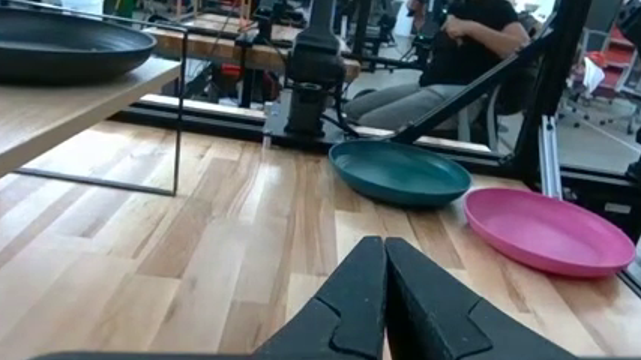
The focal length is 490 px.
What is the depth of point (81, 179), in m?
0.538
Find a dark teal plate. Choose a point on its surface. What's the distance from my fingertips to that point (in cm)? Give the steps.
Where the fingertips would meet: at (388, 259), depth ≈ 11.0 cm
Dark teal plate: at (392, 171), depth ≈ 69.8 cm
Ahead = object depth - fingertip depth = 69.8 - 11.0 = 58.8 cm
Right of the fingertips ≈ 6.0 cm
Down from the fingertips ≈ -2.3 cm
Straight-line distance = sqrt(ahead^2 + right^2 + down^2) = sqrt(58.8^2 + 6.0^2 + (-2.3)^2) = 59.2 cm
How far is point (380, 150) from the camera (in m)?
0.732
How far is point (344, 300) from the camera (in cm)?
7.2
